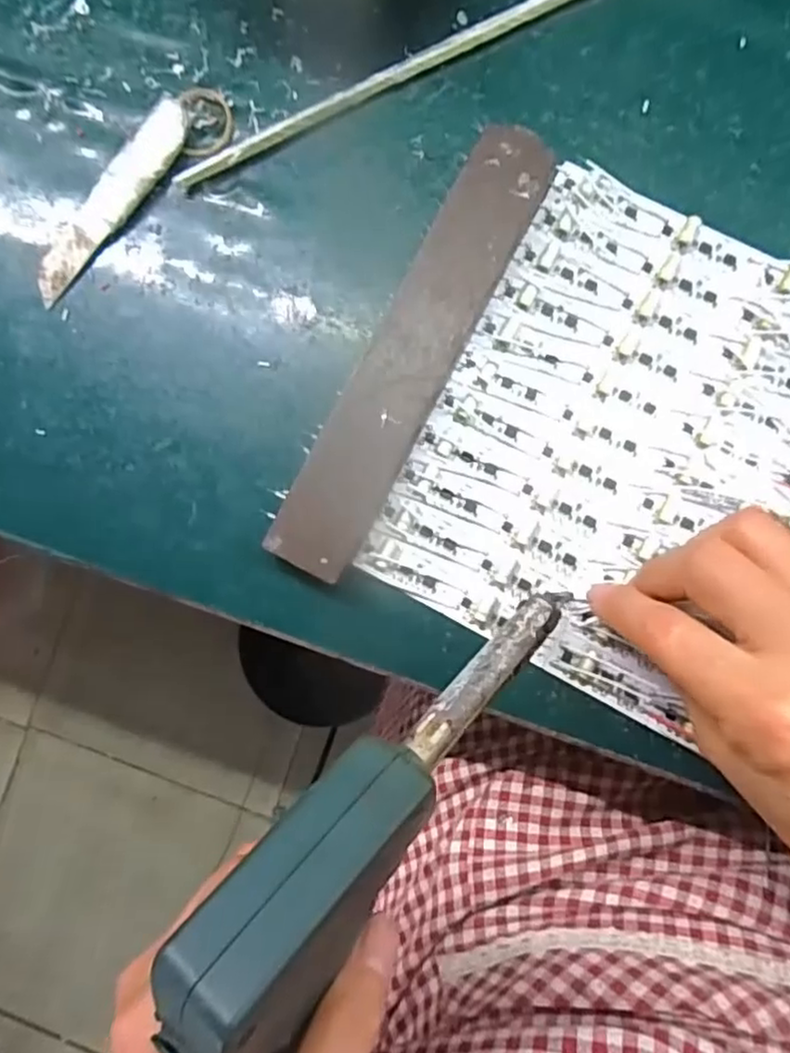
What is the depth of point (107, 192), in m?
0.293
